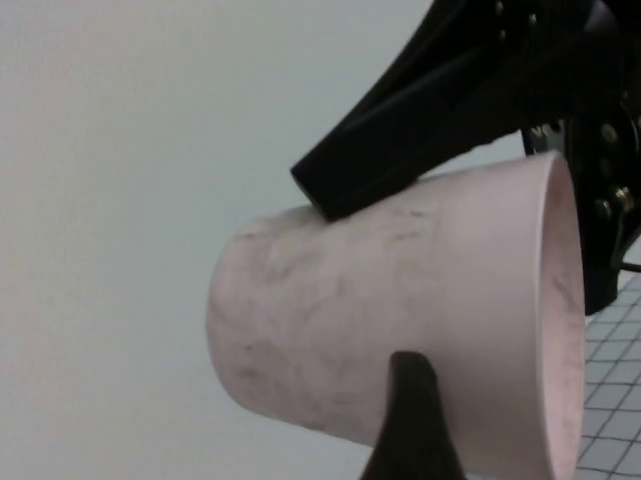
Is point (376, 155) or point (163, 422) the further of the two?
point (163, 422)

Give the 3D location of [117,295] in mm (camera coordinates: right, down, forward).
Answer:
(-142, 34, 423)

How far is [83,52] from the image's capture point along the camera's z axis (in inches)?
15.87

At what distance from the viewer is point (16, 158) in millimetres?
386

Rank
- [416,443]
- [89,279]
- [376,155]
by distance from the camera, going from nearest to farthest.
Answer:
[416,443]
[376,155]
[89,279]

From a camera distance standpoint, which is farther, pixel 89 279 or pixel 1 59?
pixel 89 279

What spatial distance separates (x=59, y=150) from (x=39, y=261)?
73mm

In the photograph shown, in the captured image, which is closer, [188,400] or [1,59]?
[1,59]

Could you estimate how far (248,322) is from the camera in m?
0.148

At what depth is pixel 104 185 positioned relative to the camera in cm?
41.4

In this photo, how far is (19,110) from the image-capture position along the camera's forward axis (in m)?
0.385

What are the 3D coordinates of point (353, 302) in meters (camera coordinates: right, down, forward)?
(0.006, 0.012, 0.128)

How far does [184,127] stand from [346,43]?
0.151m

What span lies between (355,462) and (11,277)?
313mm

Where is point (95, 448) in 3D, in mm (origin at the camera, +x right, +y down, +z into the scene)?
(-156, 139, 422)

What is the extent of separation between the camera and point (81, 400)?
0.416m

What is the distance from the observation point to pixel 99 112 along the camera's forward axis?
1.342 ft

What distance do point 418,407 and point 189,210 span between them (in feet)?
1.206

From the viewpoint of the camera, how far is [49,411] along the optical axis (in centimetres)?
40.6

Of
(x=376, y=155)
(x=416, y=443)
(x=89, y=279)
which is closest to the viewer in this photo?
(x=416, y=443)

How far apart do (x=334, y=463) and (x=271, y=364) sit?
404mm

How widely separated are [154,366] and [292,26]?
0.895 feet

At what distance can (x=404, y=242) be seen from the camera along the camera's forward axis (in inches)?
4.92
